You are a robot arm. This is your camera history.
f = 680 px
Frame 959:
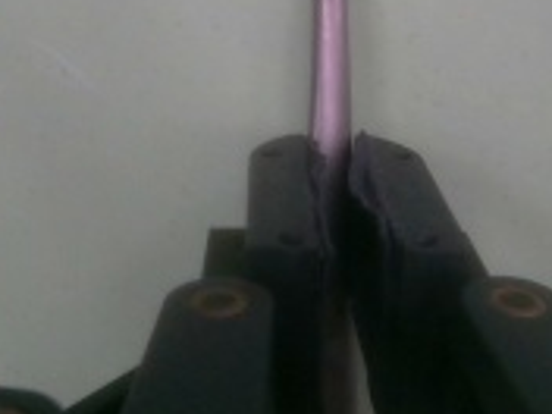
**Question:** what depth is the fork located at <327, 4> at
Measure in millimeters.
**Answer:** 112

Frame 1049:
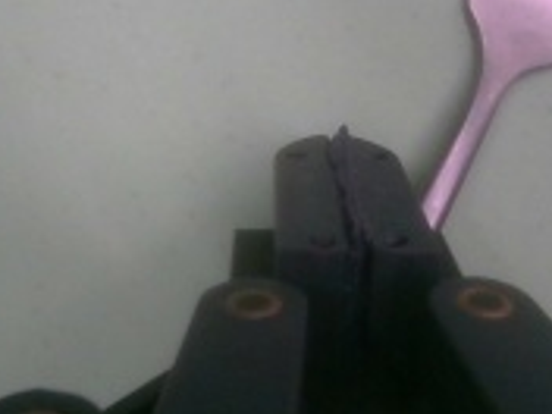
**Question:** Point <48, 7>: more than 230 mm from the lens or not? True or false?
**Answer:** false

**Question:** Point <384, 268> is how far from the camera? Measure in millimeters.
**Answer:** 76

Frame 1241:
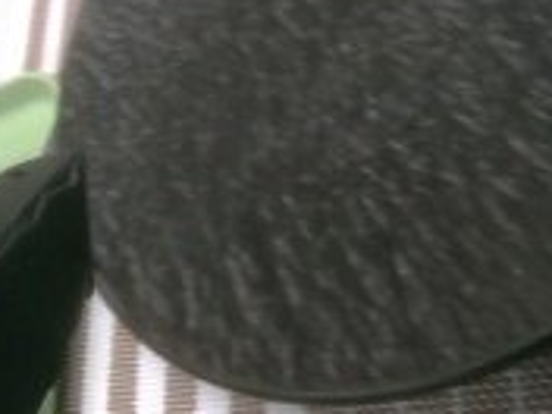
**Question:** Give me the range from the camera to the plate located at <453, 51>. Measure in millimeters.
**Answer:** 158

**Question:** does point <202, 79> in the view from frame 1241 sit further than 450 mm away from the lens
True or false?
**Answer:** false

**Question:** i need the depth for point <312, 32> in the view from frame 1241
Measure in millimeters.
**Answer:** 187

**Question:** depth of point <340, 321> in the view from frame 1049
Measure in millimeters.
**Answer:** 78

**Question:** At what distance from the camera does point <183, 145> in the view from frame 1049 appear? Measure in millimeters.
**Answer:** 115

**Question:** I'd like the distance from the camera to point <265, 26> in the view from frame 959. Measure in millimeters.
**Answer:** 116

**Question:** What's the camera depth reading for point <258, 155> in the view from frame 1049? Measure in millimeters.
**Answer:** 116

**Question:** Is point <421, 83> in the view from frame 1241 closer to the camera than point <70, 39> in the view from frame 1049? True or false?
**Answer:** false

